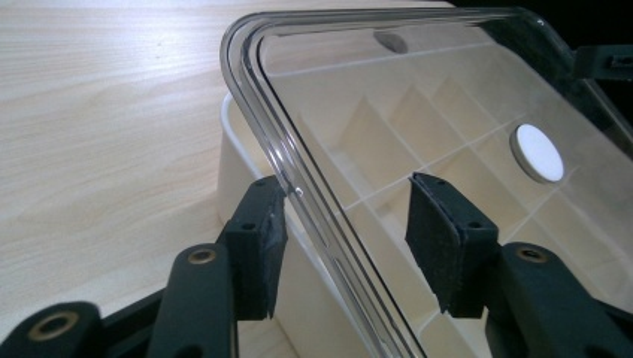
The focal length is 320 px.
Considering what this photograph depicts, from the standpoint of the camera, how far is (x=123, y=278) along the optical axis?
15.4cm

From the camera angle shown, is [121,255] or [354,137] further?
[354,137]

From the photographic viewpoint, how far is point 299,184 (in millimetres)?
93

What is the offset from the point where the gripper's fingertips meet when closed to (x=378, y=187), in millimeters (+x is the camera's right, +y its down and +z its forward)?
(35, 0, 120)

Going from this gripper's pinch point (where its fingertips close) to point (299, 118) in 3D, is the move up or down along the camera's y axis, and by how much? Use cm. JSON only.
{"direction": "up", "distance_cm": 4.1}

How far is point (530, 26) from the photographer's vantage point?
277mm

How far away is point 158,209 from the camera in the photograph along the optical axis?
0.18m

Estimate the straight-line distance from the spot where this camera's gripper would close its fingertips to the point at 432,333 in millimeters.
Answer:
89

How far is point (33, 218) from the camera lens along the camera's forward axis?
15.4 cm

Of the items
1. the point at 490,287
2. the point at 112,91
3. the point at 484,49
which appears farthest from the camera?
the point at 484,49

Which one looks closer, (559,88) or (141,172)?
(141,172)

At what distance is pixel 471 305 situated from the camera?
75 millimetres

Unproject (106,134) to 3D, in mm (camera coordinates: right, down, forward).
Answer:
(-123, -26, 190)

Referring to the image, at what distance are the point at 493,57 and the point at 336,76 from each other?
18.2cm

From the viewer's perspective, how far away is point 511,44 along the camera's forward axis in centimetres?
28.3

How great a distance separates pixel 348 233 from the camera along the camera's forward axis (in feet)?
0.30

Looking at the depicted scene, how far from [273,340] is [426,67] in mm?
213

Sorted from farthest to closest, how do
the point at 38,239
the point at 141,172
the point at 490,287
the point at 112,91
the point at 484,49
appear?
the point at 484,49 > the point at 112,91 > the point at 141,172 > the point at 38,239 > the point at 490,287

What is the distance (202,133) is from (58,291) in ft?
0.38

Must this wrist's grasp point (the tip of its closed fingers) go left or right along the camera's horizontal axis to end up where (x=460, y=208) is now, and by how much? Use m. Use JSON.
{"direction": "right", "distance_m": 0.025}

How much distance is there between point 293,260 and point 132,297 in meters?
0.10

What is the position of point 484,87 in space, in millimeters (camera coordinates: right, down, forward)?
(148, -80, 281)

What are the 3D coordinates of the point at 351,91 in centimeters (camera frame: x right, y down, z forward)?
(2.3, -5.5, 20.4)

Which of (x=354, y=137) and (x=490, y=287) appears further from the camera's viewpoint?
(x=354, y=137)

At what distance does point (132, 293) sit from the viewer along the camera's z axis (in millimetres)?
152

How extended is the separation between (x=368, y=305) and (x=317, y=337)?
0.204 ft

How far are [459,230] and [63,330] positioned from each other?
7.6 centimetres
